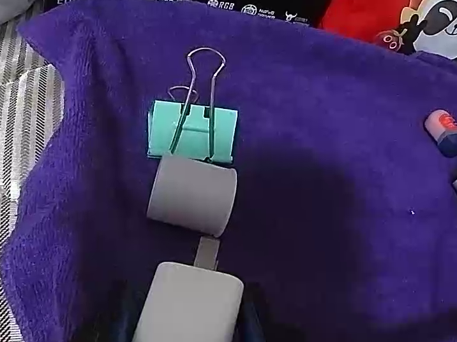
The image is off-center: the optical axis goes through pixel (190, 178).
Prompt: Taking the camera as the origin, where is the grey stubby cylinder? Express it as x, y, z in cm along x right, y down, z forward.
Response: (0.2, 0.1, 15.1)

